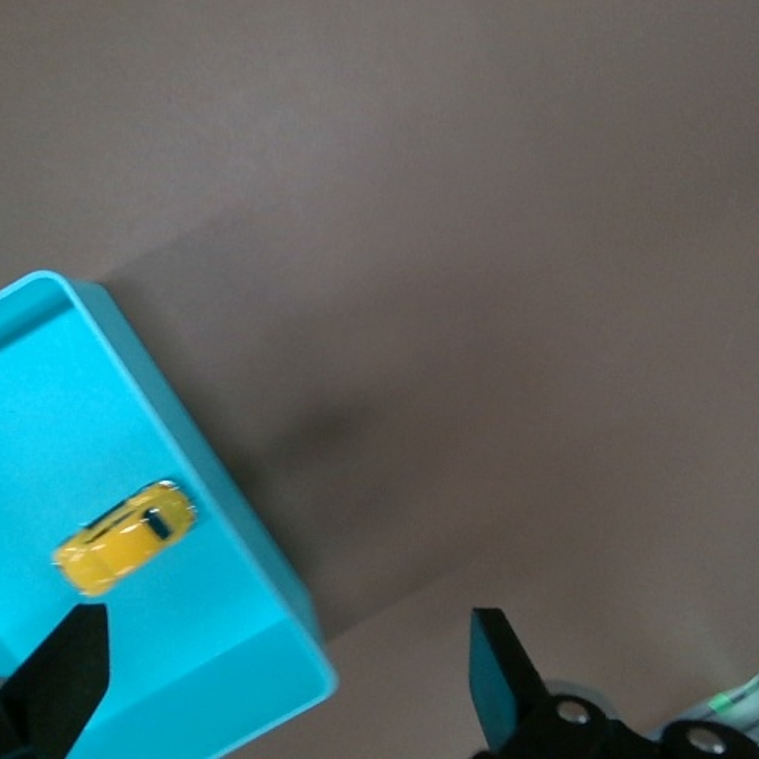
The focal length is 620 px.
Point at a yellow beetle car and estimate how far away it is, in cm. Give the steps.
Position in the image: (155, 517)
Opposite edges: (68, 577), (183, 496)
Apparent span = √((183 − 68)² + (577 − 496)²) = 141 px
Actual span ≈ 9.3 cm
Depth = focal length × actual span ÷ apparent span = 620 × 9.3 ÷ 141 = 40.9 cm
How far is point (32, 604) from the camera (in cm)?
46.3
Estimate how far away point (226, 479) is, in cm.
44.5
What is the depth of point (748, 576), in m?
0.54
